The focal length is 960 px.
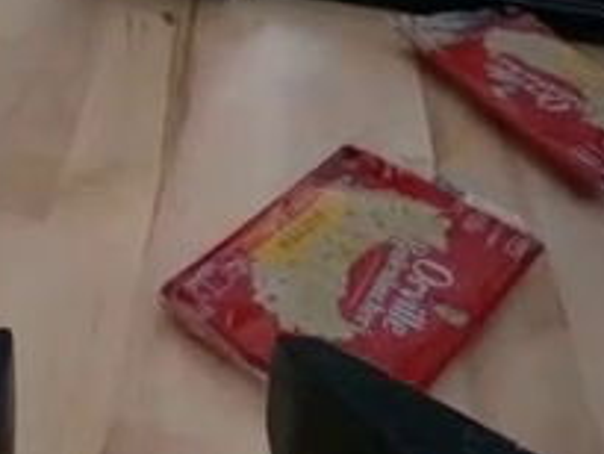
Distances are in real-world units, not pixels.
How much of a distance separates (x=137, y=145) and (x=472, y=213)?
0.167m

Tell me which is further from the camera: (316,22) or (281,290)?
(316,22)

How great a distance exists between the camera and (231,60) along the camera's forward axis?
583 mm

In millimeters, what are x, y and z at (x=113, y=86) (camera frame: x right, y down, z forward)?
(-107, -79, 531)

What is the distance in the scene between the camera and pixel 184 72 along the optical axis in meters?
0.562

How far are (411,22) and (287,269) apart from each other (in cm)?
28.9

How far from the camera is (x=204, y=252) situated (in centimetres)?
44.2

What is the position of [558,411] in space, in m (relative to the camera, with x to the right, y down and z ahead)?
(0.099, 0.074, 0.422)

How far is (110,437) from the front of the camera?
349mm

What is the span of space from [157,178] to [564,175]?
0.222 metres

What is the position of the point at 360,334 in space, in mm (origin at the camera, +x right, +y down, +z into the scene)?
(21, 43, 403)

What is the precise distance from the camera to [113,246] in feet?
1.410

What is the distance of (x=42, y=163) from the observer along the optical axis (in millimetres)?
463

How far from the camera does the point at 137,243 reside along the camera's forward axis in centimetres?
43.5

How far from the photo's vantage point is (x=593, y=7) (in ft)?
2.340

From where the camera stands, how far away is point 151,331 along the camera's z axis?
395mm

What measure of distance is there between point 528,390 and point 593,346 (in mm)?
48

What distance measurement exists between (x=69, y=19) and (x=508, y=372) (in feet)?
1.089
